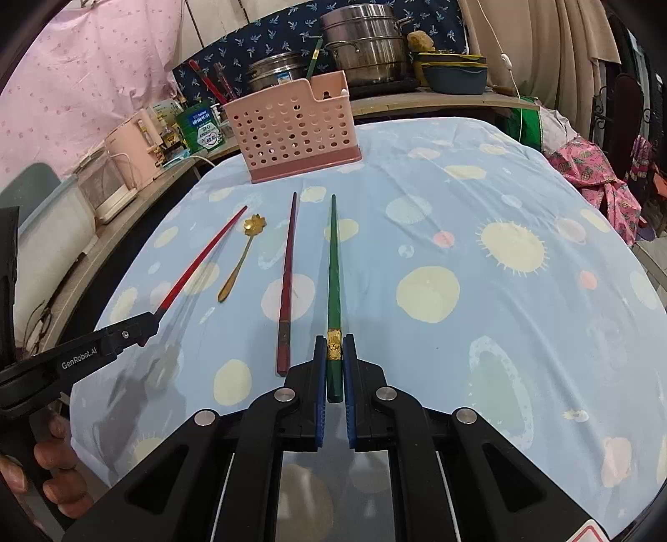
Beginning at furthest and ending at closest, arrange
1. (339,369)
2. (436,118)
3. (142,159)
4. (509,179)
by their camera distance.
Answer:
1. (142,159)
2. (436,118)
3. (509,179)
4. (339,369)

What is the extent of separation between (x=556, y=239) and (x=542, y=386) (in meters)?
0.14

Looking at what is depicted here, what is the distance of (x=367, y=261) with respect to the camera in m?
0.21

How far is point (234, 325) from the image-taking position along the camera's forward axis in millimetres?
196

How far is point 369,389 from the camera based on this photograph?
77 millimetres

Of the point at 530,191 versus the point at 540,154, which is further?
the point at 540,154

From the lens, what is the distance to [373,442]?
6.0 centimetres

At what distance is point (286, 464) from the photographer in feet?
0.38

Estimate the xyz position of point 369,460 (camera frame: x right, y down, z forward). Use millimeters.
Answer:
(18, 94, 110)

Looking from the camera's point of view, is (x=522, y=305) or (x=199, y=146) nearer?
(x=522, y=305)

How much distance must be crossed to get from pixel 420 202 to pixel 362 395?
22.0 centimetres

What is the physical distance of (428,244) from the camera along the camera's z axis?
20.4 centimetres

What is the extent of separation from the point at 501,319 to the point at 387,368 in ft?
0.27

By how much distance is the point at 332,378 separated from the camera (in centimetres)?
10.6

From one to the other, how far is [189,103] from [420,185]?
1434mm

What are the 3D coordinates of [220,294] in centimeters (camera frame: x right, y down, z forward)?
(-10.6, 1.3, 22.3)

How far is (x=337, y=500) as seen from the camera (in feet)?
0.32

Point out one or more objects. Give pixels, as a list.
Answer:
- green chopstick (334, 271)
